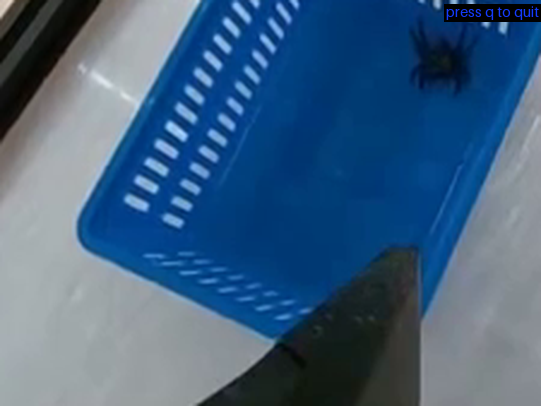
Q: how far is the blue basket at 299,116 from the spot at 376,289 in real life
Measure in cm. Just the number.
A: 22.9
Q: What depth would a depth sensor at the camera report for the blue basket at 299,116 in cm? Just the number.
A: 31.4
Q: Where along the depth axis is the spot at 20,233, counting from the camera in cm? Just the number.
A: 33.8
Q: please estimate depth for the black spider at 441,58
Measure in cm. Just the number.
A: 30.1
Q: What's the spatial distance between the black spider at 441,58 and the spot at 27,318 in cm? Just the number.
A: 19.0
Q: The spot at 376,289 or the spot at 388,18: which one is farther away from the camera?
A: spot at 388,18
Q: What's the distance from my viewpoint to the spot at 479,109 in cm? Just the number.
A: 29.5
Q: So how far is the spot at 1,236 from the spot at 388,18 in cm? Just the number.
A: 17.8
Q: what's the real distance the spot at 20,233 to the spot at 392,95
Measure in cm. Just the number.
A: 15.9
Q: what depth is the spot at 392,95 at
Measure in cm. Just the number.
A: 30.6
